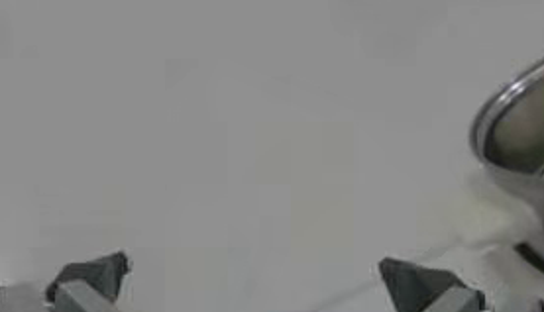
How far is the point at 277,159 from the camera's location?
76.1 cm

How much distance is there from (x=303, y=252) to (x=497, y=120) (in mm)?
351

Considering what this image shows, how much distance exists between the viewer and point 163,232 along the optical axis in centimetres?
78.1

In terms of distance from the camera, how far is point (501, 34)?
72.8cm

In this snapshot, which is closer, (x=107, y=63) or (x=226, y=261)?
(x=107, y=63)

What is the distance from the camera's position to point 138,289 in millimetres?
798

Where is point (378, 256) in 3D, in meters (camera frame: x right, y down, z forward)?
(0.125, 0.118, 0.795)

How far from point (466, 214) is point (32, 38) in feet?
1.716

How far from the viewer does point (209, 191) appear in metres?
0.769

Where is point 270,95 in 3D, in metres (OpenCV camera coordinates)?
(-0.004, -0.070, 0.741)

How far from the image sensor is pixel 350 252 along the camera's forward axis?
79.3 centimetres

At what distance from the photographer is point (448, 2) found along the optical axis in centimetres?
71.7

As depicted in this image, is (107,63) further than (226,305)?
No

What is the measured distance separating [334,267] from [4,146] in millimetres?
420

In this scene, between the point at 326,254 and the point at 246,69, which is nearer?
the point at 246,69

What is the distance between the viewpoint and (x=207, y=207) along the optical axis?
774mm

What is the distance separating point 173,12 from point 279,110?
16.4 cm

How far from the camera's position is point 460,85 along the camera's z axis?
2.436 feet

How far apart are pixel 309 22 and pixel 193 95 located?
15.5cm

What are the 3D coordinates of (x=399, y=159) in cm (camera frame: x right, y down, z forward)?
(14.7, 0.3, 76.4)

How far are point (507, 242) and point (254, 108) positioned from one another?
15.48 inches
